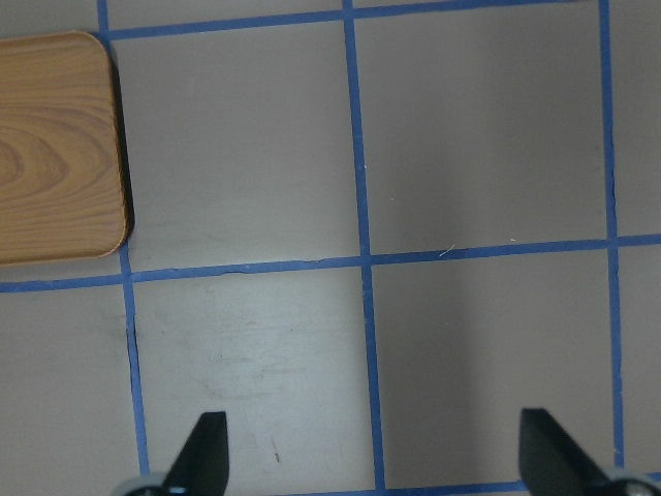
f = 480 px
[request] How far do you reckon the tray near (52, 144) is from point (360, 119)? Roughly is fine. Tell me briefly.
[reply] roughly 31 cm
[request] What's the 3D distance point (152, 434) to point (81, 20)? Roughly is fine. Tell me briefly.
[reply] Roughly 42 cm.
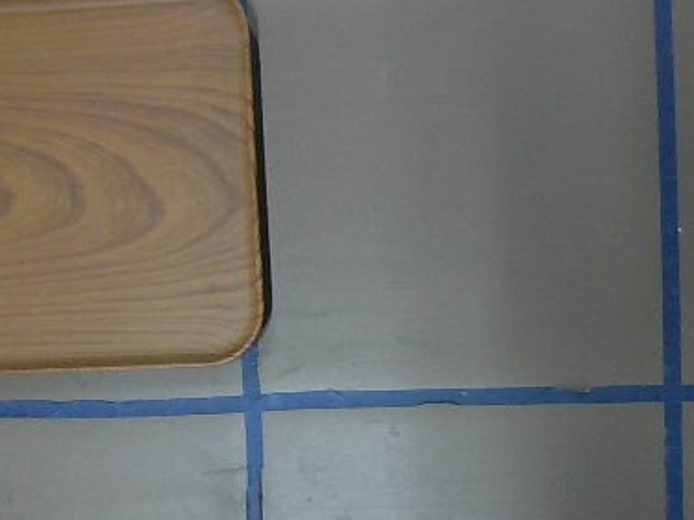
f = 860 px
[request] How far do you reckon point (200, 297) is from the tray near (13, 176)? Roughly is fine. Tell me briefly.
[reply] roughly 13 cm
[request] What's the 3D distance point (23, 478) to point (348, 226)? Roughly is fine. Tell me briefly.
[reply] Roughly 24 cm.
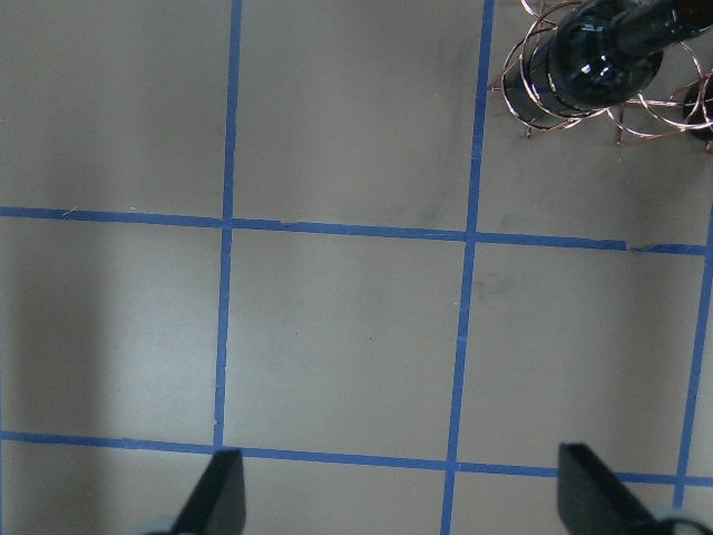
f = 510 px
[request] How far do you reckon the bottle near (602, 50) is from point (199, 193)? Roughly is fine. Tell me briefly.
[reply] roughly 37 cm
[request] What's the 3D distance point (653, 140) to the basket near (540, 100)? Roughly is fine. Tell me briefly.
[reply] Roughly 18 cm.
